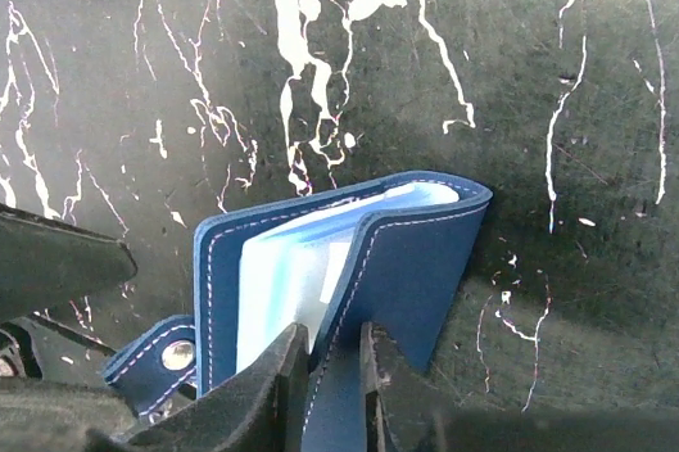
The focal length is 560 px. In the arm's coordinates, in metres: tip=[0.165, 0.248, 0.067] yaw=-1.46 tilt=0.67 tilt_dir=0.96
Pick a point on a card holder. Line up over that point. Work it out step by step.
Card holder: at (411, 244)
Where the gripper would land: (332, 334)
Gap right in the picture: about 0.016 m
Gap up in the picture: about 0.024 m
Picture right, in the arm's axes = (cos(yaw), sin(yaw)) = (cos(-1.46), sin(-1.46)) = (0.111, -0.994)
Picture up, in the arm's axes = (-sin(yaw), cos(yaw)) = (0.994, 0.111)
Move = gap right * picture right + gap up * picture up = 0.016 * (0.111, -0.994) + 0.024 * (0.994, 0.111) = (0.026, -0.013) m
New position = tip + move = (0.165, 0.248) + (0.026, -0.013) = (0.191, 0.235) m
Distance to move = sqrt(0.026^2 + (-0.013)^2) = 0.029 m
Lined up before the move (within 0.02 m)? 0.029 >= 0.02, so no
